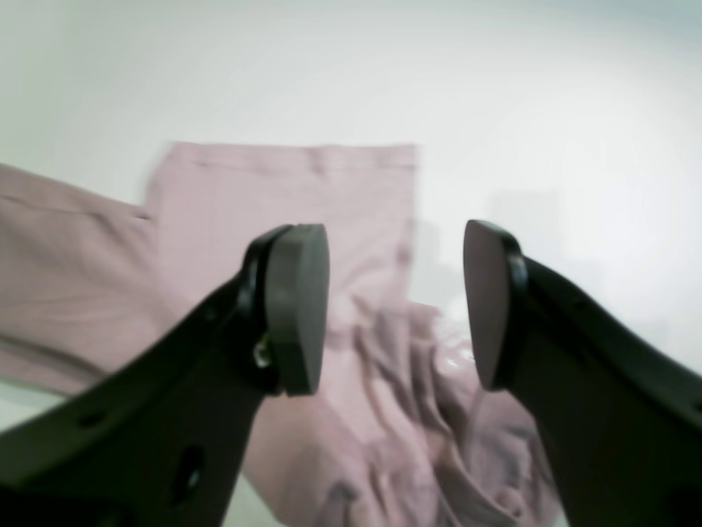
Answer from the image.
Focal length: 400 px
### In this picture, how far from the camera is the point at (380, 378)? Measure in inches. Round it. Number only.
9

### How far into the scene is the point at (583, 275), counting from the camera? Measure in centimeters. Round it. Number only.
23

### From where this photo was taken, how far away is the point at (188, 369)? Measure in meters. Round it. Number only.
0.07

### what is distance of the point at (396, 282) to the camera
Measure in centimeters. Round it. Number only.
23

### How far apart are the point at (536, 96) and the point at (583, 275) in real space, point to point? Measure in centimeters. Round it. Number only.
12

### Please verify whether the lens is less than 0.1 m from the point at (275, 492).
no

